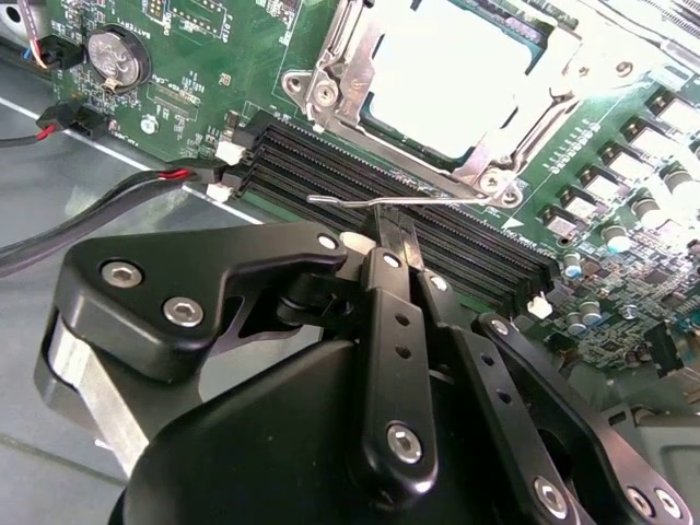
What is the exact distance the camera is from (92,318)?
0.068m

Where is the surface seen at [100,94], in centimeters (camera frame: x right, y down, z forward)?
(-10.5, -7.0, 18.0)

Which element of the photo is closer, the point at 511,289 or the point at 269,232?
the point at 269,232

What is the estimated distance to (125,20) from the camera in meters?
0.158

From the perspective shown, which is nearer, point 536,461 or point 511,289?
point 536,461

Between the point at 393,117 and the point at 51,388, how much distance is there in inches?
4.94

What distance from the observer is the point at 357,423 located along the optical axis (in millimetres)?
68

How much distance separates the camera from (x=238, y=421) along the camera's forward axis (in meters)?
0.063

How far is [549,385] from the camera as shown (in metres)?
0.104

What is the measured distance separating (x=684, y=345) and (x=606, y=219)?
0.074 metres

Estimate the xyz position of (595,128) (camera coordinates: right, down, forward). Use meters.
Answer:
(0.085, -0.046, 0.148)

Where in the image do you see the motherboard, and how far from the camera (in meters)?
(220, 66), 0.162 meters

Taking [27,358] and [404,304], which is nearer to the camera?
[404,304]

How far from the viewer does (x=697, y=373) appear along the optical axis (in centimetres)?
18.0

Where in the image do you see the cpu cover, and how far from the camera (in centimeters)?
(334, 68), 14.7 centimeters

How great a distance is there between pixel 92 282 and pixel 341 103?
11.0cm

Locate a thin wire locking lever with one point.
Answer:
[336, 201]

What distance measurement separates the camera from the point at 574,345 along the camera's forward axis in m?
0.219

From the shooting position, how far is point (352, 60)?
0.470 ft
